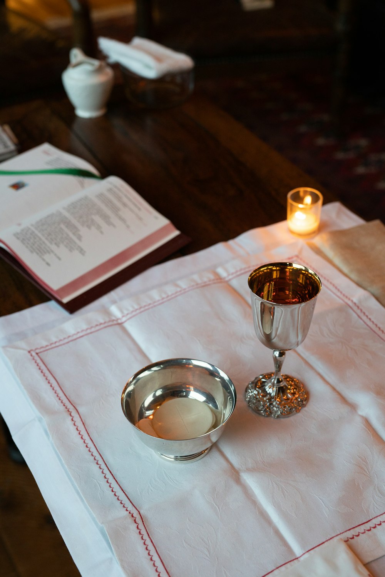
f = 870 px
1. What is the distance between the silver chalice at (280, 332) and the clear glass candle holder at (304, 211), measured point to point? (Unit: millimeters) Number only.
362
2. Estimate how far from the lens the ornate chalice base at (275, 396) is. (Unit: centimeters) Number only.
98.2
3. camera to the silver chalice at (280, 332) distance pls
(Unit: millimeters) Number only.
905
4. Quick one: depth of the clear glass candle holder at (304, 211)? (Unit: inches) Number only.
48.3
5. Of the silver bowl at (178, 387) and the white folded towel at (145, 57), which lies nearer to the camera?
silver bowl
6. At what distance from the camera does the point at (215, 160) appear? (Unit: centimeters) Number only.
147.7
